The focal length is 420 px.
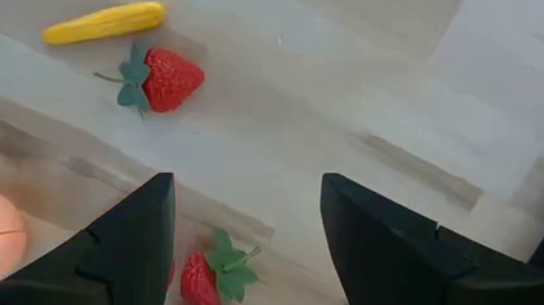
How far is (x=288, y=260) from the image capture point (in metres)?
0.261

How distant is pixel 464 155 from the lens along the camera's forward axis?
26.0 centimetres

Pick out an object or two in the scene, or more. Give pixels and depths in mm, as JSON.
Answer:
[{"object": "strawberry", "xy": [162, 78], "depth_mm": 198}]

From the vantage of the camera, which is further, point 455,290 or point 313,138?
point 313,138

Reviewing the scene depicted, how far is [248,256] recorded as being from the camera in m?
0.256

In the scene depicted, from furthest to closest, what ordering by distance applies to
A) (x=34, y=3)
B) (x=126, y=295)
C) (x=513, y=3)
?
1. (x=513, y=3)
2. (x=34, y=3)
3. (x=126, y=295)

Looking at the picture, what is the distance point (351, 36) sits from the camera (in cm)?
23.5

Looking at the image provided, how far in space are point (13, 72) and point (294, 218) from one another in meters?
0.179

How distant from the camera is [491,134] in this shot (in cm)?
25.9

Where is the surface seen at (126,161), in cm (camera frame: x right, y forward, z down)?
(-8.3, 23.4, 0.5)

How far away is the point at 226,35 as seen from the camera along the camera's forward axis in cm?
22.6

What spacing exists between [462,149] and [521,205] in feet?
0.168

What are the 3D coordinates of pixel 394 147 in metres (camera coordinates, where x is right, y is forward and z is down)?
(0.069, 0.253, -0.003)

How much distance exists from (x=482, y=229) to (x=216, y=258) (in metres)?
0.159

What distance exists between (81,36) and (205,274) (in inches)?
5.60

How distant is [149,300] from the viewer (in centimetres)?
7.5

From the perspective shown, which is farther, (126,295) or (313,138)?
(313,138)

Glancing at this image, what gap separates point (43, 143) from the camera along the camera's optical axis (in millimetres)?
226
